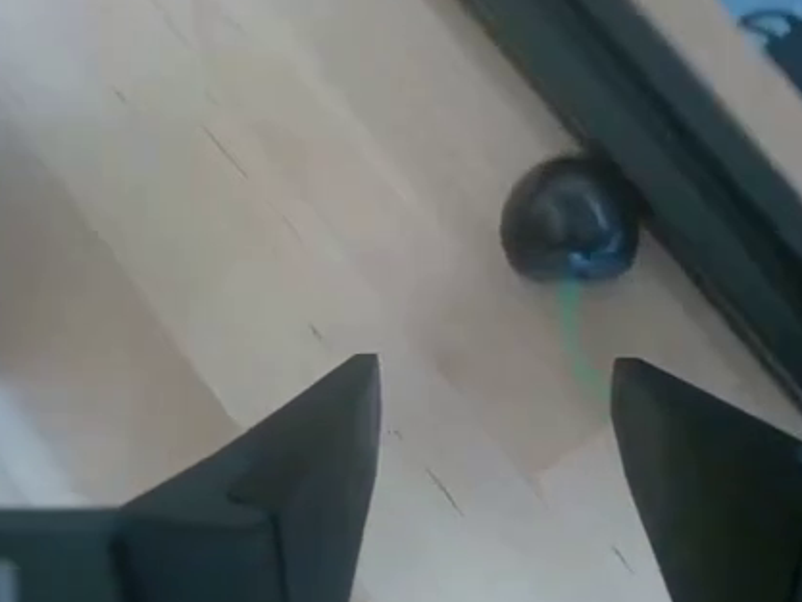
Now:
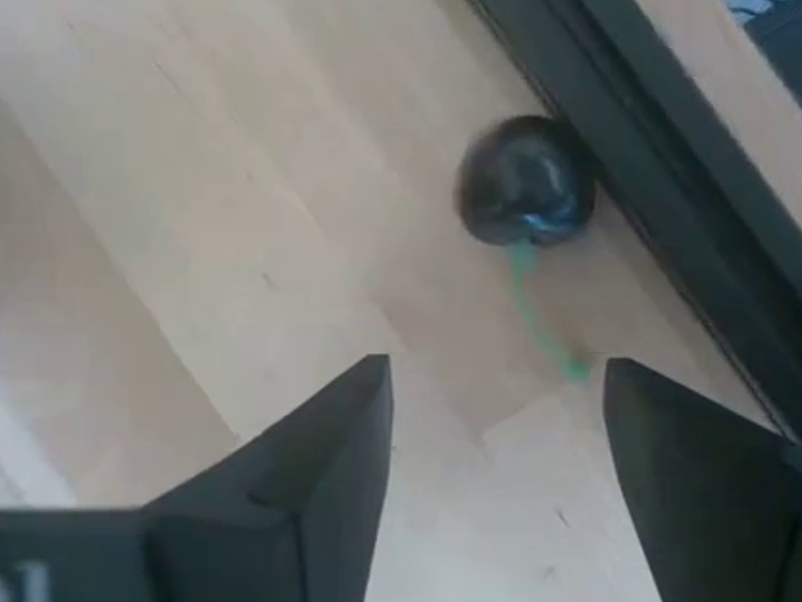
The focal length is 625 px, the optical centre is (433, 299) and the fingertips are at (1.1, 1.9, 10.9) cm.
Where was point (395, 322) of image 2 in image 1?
[443, 368]
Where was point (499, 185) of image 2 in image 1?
[543, 223]
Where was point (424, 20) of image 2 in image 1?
[462, 75]
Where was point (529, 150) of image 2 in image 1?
[572, 188]
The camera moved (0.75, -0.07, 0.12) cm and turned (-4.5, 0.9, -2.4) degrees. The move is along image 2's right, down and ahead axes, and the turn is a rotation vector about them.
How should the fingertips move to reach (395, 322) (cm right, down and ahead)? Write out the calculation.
In image 1: (443, 368)
Lens distortion: small
Corrected for the turn = (443, 368) rotated by (4.5, -0.9, 2.4) degrees = (431, 319)
Parallax in x = 431 - 395 = 36 px
Pixels from centre = 431 - 433 = -2 px
Depth = (focal length · move right - pixels from centre · move ahead) / parallax = (625 · 0.75 - (-2) · 0.12) / 36 = (468.75 - (-0.24)) / 36 = 468.99 / 36 = 13.0 cm
Right of the camera = (x - centre x) · depth / focal length = (395 - 433) · 13.0 / 625 = -0.8 cm
Down from the camera = (y - centre y) · depth / focal length = (322 - 299) · 13.0 / 625 = 0.5 cm
Offset = (right, down, depth) - fingertips = (-0.8, 0.5, 13.0) - (1.1, 1.9, 10.9) = (-1.9, -1.4, 2.1) cm
Between the fingers? no
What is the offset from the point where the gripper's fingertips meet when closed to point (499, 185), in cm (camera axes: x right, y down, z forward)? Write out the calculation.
In image 1: (543, 223)
Lens distortion: small
Corrected for the turn = (543, 223) rotated by (4.5, -0.9, 2.4) degrees = (538, 177)
Parallax in x = 538 - 499 = 39 px
Pixels from centre = 538 - 433 = 105 px
Depth = (focal length · move right - pixels from centre · move ahead) / parallax = (625 · 0.75 - 105 · 0.12) / 39 = (468.75 - 12.6) / 39 = 456.15 / 39 = 11.7 cm
Right of the camera = (x - centre x) · depth / focal length = (499 - 433) · 11.7 / 625 = 1.2 cm
Down from the camera = (y - centre y) · depth / focal length = (185 - 299) · 11.7 / 625 = -2.1 cm
Offset = (right, down, depth) - fingertips = (1.2, -2.1, 11.7) - (1.1, 1.9, 10.9) = (0.1, -4.0, 0.8) cm
Between the fingers? no
